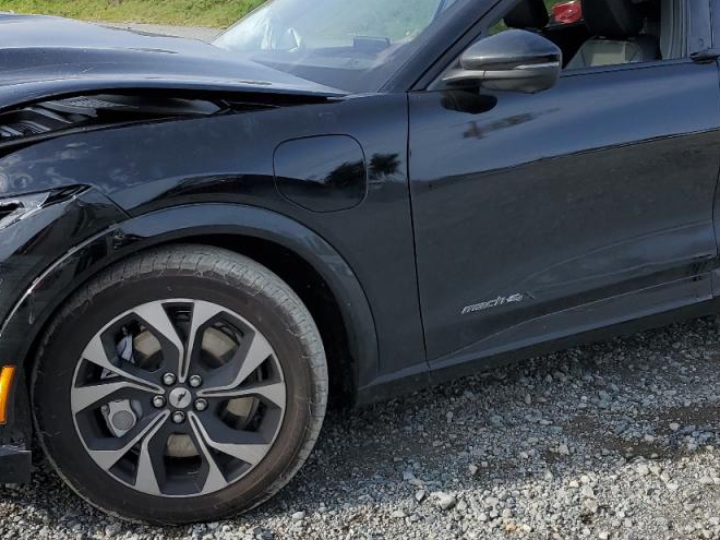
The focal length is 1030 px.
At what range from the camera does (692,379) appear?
12.9ft

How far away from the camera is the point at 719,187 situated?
361 cm

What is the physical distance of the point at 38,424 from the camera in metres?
2.75

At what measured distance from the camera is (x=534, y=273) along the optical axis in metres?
3.28

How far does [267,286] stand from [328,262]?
19cm

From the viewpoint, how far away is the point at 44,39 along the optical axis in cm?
337

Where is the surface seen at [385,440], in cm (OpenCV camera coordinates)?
(9, 58, 349)

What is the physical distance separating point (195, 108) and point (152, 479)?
1.02 meters

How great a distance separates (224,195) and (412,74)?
0.73m

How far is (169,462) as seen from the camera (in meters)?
2.90

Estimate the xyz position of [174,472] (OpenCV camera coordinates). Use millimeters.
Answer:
(-517, 566, 2905)

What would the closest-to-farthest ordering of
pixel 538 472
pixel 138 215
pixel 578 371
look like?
pixel 138 215 < pixel 538 472 < pixel 578 371

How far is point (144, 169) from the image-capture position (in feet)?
8.90

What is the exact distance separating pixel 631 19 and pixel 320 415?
1873mm

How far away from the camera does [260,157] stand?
285cm

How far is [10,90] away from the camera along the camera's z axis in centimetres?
279

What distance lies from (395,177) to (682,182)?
3.70 feet

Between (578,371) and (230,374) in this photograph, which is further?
(578,371)

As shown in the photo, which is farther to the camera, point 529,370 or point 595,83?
point 529,370

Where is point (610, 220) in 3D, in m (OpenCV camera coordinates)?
(0.83, -0.16, 3.39)

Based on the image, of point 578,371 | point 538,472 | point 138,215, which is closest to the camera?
point 138,215

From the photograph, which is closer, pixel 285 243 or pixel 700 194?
pixel 285 243

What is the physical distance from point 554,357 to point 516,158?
4.00 ft
